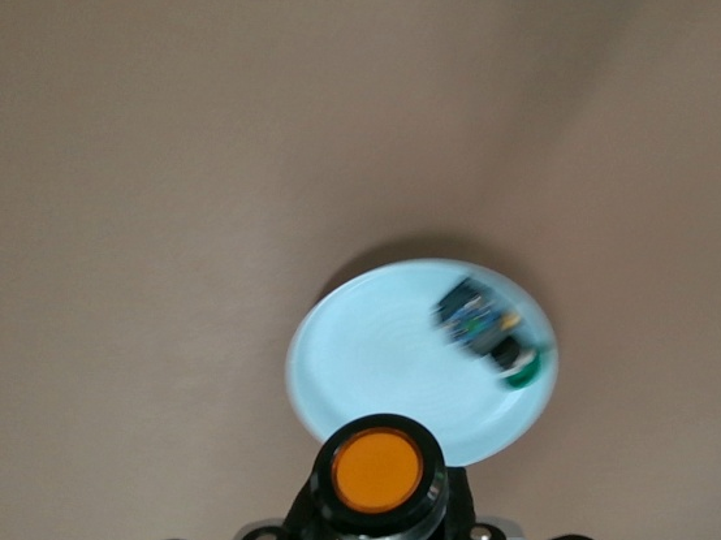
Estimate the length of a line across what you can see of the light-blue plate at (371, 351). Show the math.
Actual size ≈ 18.6 cm
Edges: (297, 333), (553, 382)
Apparent size = √((553 - 297)² + (382 - 333)²) = 261 px
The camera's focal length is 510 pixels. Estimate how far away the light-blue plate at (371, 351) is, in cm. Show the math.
Distance = focal length × actual size / apparent size = 510 × 18.6 / 261 = 36.3 cm
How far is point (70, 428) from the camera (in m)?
0.393
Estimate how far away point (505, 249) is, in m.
0.335
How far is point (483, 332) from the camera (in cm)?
32.8
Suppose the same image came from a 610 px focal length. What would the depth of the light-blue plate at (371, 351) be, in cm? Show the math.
Distance = focal length × actual size / apparent size = 610 × 18.6 / 261 = 43.5 cm
